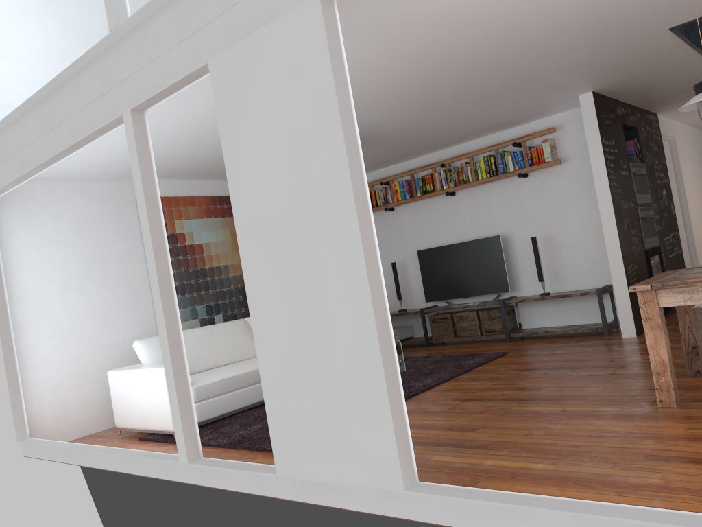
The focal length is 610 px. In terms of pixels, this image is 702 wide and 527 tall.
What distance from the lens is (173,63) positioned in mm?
3414

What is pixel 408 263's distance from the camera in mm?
8462

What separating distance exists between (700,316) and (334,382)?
5.55 metres

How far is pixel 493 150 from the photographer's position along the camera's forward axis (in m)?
7.48

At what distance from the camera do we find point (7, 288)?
5.50 m

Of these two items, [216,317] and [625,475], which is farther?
[216,317]

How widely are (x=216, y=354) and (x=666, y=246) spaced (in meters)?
5.44

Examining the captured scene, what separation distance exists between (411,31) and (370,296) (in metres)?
2.03

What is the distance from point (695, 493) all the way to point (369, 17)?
2.83 m

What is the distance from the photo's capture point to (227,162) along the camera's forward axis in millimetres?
3034

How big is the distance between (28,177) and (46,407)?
220cm

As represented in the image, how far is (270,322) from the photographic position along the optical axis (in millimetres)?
2936

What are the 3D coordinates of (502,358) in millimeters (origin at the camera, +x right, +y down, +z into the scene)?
(1533, 963, 6166)

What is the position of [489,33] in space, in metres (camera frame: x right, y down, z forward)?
(0.92, -1.52, 4.03)

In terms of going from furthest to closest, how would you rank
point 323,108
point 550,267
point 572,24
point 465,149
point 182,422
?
point 465,149 > point 550,267 > point 572,24 > point 182,422 > point 323,108

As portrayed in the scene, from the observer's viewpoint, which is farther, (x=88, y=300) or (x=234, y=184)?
(x=88, y=300)

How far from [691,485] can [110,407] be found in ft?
17.2

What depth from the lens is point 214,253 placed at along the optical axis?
23.8 feet

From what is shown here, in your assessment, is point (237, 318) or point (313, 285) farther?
point (237, 318)

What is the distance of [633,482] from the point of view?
2.60 m

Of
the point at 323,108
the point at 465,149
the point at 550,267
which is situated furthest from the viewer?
the point at 465,149

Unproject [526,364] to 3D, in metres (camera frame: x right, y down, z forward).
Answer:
(1.63, 0.93, 5.65)

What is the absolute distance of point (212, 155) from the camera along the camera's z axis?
20.0 ft
